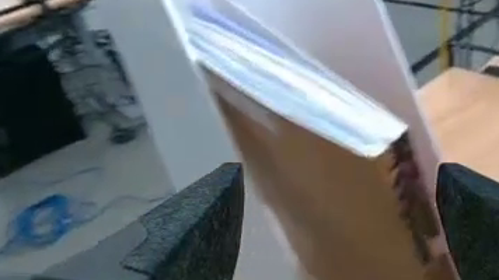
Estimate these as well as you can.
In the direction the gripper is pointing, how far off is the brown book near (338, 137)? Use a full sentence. The remaining forward travel before the fingers are even with the brown book near (338, 137) is 0.4 inches.
